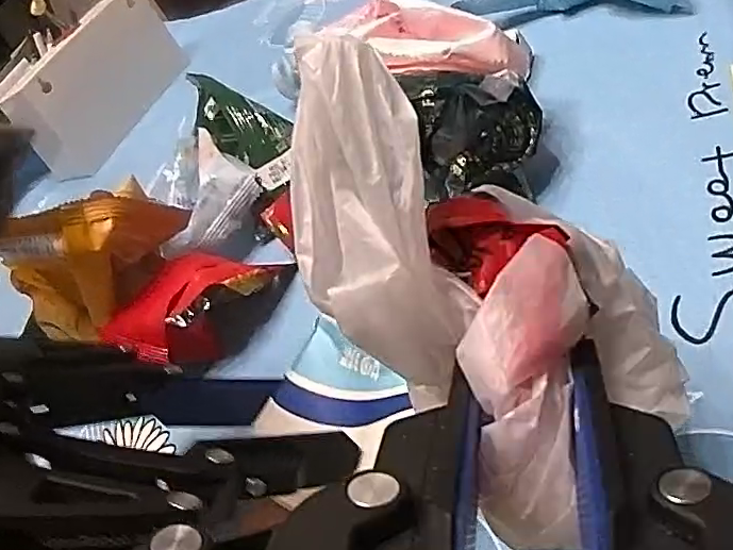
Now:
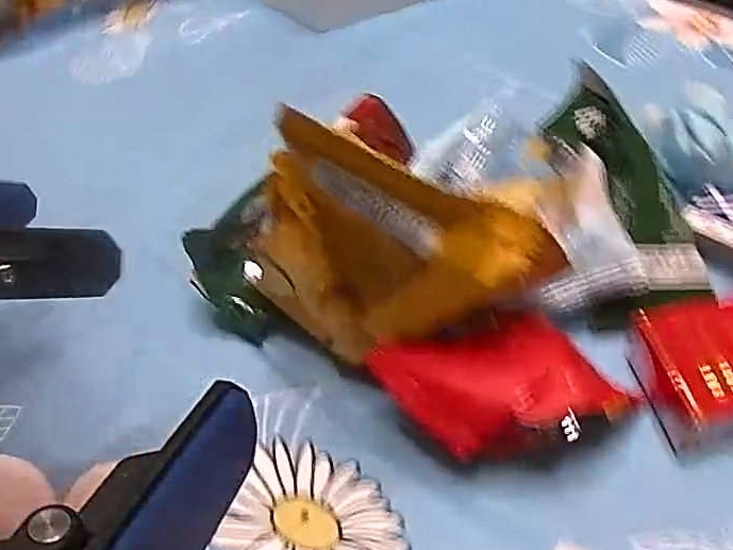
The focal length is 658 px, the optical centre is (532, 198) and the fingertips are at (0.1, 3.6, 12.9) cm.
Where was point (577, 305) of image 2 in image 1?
[227, 231]
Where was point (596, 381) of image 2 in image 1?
[232, 269]
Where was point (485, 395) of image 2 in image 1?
[151, 319]
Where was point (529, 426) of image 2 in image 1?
[177, 323]
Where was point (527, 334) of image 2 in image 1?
[178, 268]
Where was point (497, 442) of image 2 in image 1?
[174, 343]
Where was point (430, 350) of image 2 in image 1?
[123, 313]
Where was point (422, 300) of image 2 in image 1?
[92, 284]
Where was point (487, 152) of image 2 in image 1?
[176, 175]
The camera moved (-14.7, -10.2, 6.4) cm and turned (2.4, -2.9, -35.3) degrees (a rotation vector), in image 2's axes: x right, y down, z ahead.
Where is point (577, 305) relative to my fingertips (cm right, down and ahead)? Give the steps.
In image 1: (227, 231)
Lens distortion: too large to triangulate
Depth by eye ~ 26.3 cm
Right of the camera = (x - centre x) * depth / focal length = (577 - 532) * 26.3 / 658 = 1.8 cm
Down from the camera = (y - centre y) * depth / focal length = (305 - 198) * 26.3 / 658 = 4.3 cm
Offset = (right, down, depth) - fingertips = (1.8, 4.3, 26.3) - (0.1, 3.6, 12.9) = (1.7, 0.7, 13.4) cm
Between the fingers? no
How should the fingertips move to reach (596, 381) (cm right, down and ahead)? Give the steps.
In image 1: (232, 269)
Lens distortion: too large to triangulate
Depth by eye ~ 21.9 cm
Right of the camera ~ 2.2 cm
Down from the camera ~ 6.3 cm
Offset = (right, down, depth) - fingertips = (2.2, 6.3, 21.9) - (0.1, 3.6, 12.9) = (2.1, 2.7, 9.0) cm
Between the fingers? no
